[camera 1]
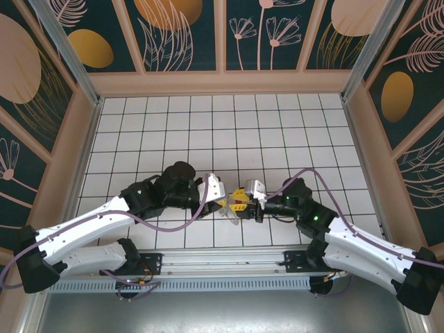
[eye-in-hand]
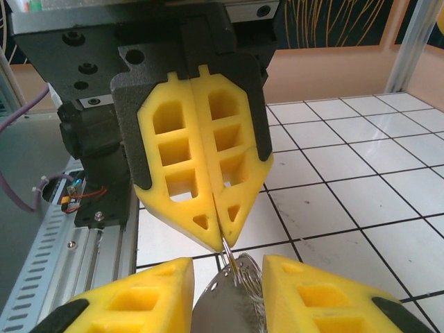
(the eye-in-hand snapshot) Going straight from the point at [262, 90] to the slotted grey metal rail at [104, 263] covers 32 centimeters.
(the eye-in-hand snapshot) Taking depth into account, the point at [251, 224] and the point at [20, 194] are 37 centimeters apart.
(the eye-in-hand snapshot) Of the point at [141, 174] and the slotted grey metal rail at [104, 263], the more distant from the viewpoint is the slotted grey metal rail at [104, 263].
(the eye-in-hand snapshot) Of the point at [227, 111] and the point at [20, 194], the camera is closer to the point at [227, 111].
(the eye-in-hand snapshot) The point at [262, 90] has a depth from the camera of 10 centimeters.
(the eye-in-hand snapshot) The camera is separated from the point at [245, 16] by 11 centimeters.
